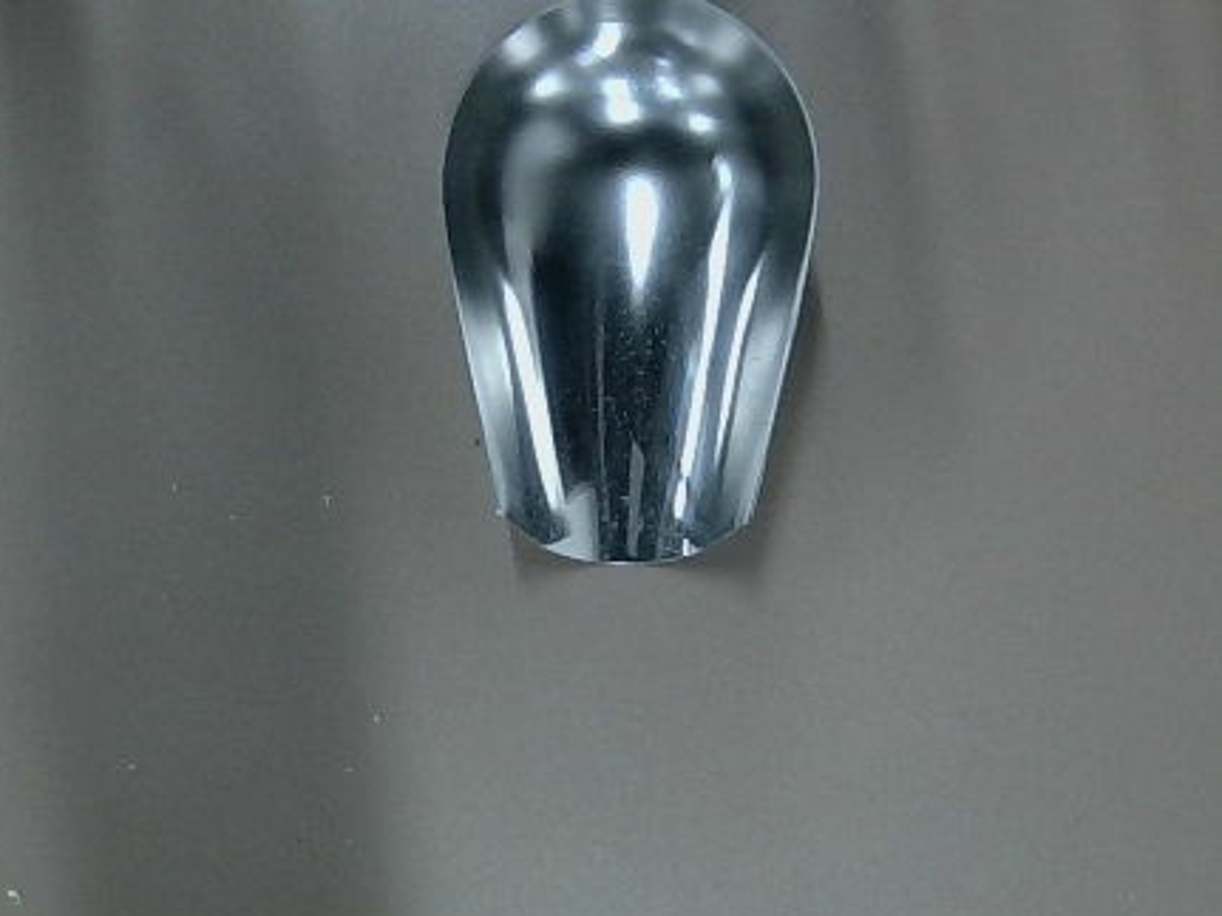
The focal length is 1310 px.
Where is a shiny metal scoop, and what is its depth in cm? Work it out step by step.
Pixel: (630, 160)
Edge pixels: (446, 212), (812, 212)
Apparent span = 812 - 446 = 366 px
True span ~ 9.3 cm
Depth = focal length * true span / apparent span = 1310 * 9.3 / 366 = 33.3 cm
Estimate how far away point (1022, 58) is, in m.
0.37
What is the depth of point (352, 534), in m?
0.37
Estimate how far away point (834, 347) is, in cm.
37.1
